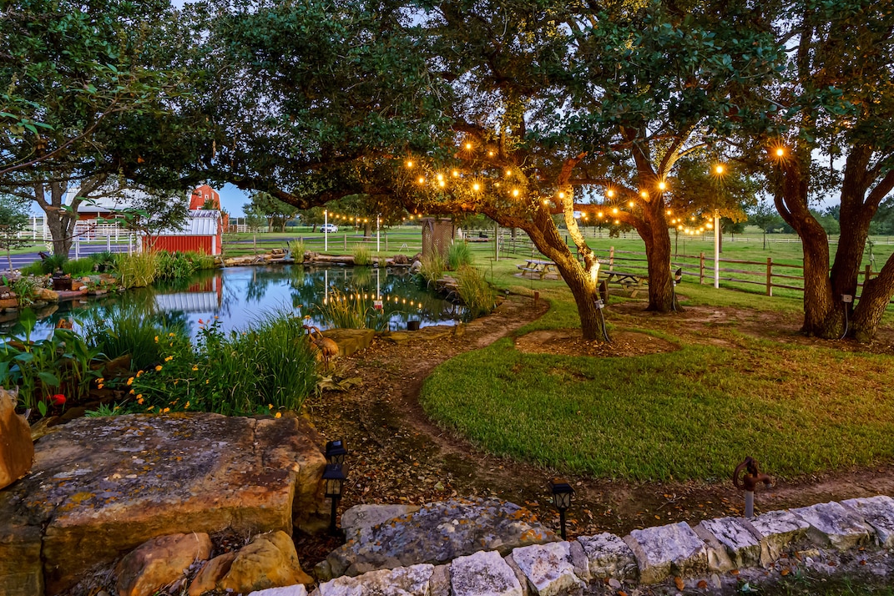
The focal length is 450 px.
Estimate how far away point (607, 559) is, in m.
2.10
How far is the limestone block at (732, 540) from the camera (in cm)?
218.8
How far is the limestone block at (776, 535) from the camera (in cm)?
226.4
